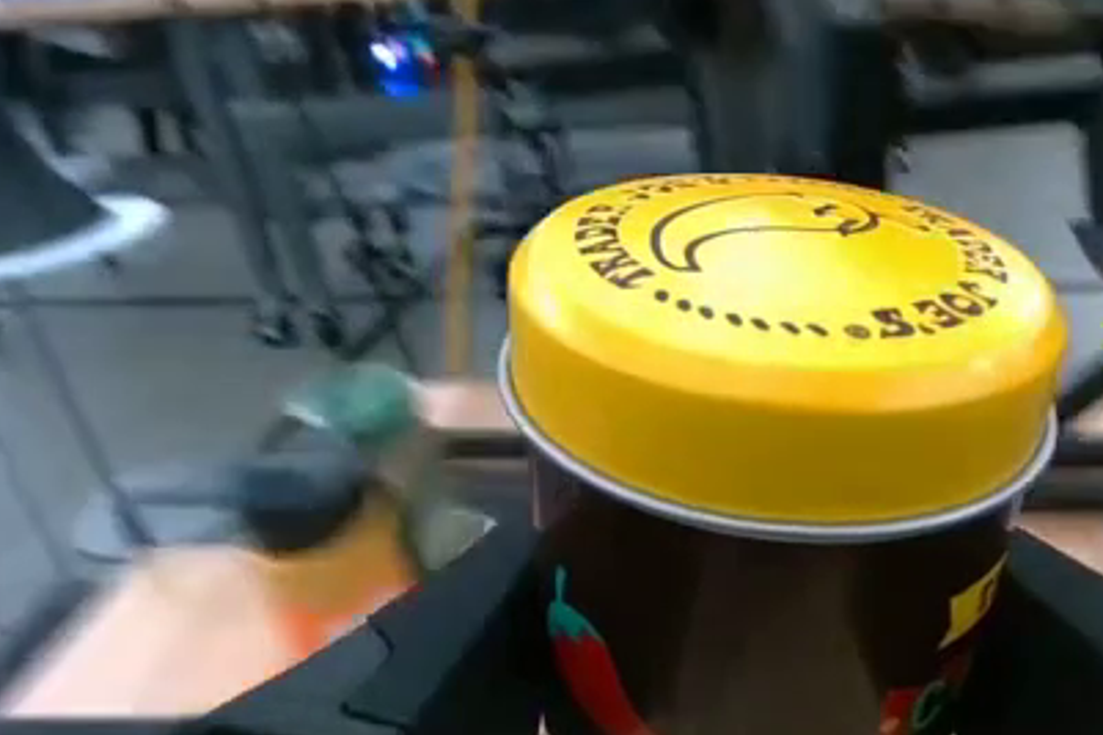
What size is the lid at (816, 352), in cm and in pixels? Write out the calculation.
True size: about 4.1 cm
Endpoints: (509, 331), (1055, 369)
Size in the image = sqrt((1055 - 509)^2 + (369 - 331)^2) = 547 px
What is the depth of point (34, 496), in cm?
208.9
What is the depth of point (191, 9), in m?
2.173
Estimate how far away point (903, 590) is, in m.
0.066
